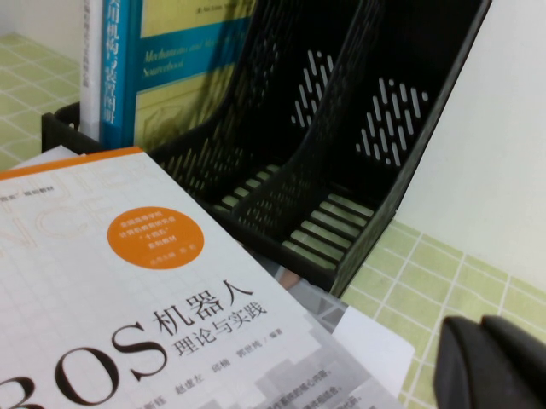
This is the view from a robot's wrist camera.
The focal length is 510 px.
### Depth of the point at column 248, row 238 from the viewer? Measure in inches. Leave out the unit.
12.6

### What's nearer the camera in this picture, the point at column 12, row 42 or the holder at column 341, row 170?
holder at column 341, row 170

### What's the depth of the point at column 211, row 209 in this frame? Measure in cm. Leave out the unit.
32.6

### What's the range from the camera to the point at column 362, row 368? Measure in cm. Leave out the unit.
23.1

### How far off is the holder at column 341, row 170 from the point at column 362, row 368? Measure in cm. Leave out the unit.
30.5

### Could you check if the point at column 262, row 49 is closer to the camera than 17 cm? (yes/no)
No.

